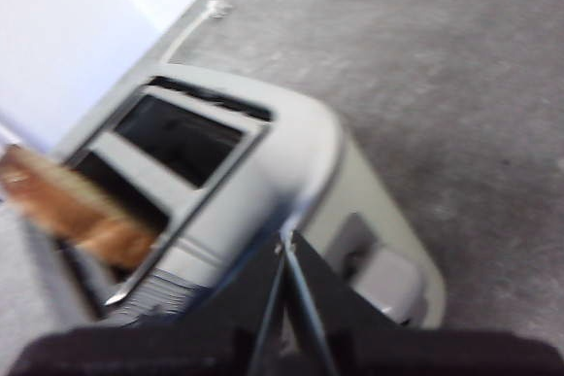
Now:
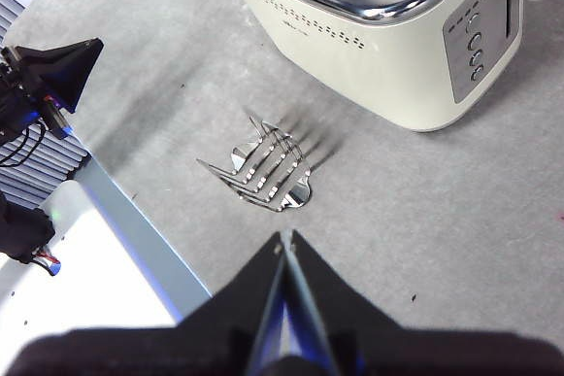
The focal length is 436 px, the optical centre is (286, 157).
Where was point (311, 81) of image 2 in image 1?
hidden
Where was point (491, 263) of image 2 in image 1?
out of view
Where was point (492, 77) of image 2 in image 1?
hidden
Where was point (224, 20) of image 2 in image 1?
hidden
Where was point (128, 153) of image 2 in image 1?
out of view
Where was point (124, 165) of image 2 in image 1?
out of view
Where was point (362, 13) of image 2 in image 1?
hidden
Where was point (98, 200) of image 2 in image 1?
out of view
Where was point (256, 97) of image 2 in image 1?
hidden
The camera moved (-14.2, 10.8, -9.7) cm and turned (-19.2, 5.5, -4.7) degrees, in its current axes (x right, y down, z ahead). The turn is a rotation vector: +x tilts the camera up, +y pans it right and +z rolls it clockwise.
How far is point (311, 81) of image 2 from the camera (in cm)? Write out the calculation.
Same point in image 1: hidden, so can't triangulate
Depth: about 49.8 cm
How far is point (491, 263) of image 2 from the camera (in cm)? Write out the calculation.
Same point in image 1: out of view, so can't triangulate
Depth: about 35.2 cm
